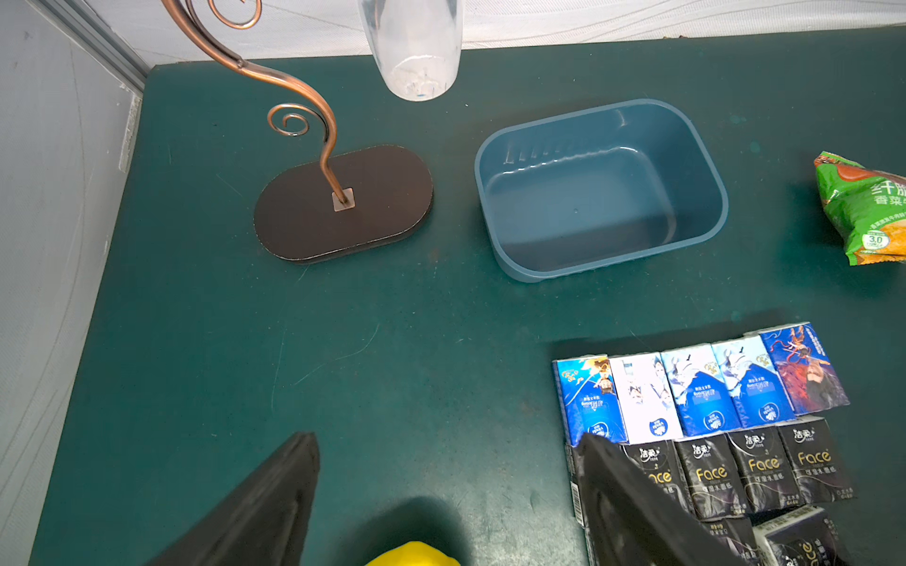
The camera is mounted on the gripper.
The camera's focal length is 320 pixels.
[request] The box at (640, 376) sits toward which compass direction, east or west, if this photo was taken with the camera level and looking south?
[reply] west
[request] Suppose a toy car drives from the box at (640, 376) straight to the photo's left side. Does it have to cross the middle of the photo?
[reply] yes
